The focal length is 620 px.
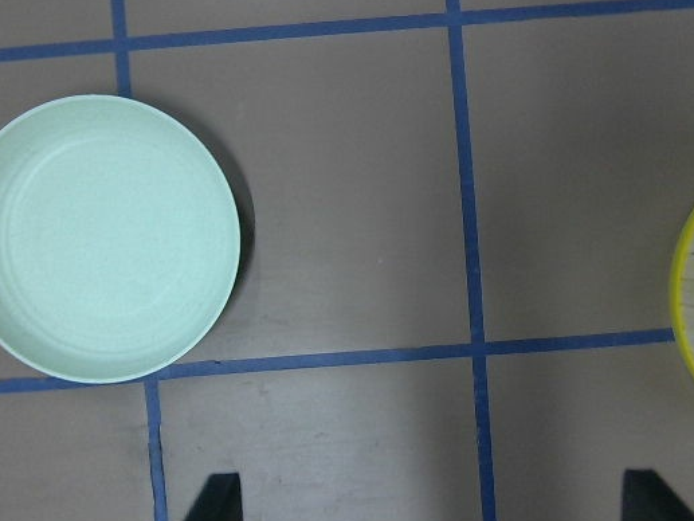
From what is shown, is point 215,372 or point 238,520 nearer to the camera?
point 238,520

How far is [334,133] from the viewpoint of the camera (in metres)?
0.453

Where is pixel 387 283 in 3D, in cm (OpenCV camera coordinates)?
(3.0, 1.7, 45.4)

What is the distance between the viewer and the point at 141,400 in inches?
18.42

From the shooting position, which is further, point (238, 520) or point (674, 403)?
point (674, 403)

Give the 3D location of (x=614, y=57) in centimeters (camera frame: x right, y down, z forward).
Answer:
(19.3, -14.7, 43.8)

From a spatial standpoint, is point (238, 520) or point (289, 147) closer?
point (238, 520)

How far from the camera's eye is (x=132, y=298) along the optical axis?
1.519 ft

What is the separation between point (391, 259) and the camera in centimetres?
45.3

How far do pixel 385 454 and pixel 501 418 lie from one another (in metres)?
0.089

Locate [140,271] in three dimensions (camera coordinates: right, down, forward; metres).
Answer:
(-0.150, 0.008, 0.462)

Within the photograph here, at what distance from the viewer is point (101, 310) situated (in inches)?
18.30

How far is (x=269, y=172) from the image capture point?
457 mm

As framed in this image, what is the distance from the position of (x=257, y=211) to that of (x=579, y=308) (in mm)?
246

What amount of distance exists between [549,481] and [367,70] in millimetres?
330

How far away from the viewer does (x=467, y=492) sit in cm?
45.5

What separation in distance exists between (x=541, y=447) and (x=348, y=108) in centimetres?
28.7

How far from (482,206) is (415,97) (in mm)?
93

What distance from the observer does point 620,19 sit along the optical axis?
0.437m

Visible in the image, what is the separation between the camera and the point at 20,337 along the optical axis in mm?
454

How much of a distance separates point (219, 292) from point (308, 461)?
14.1 centimetres
